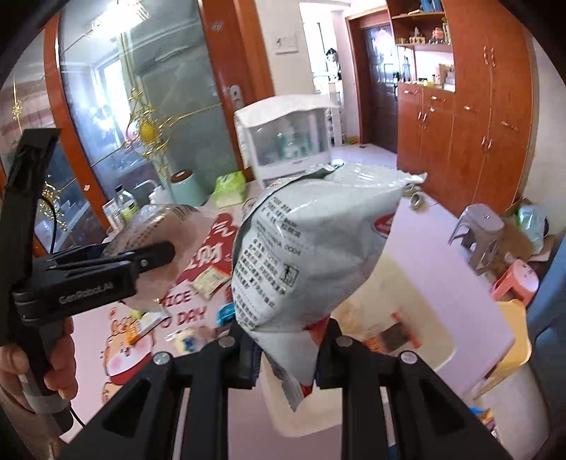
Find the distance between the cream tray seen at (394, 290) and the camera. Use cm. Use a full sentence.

Relative to the camera, the cream tray seen at (394, 290) sits at a depth of 32.7 centimeters.

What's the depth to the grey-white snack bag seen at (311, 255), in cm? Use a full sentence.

The range from the camera to the grey-white snack bag seen at (311, 255) is 6.8 centimeters.

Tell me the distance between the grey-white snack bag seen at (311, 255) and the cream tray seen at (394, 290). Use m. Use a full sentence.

The straight-line distance between the grey-white snack bag seen at (311, 255) and the cream tray seen at (394, 290) is 0.324 meters.

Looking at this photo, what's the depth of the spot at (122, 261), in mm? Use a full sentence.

From the lens, the spot at (122, 261) is about 108 millimeters away.

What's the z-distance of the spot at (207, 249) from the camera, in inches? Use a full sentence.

The spot at (207, 249) is at a depth of 21.6 inches.

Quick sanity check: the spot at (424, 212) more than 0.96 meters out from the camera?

yes

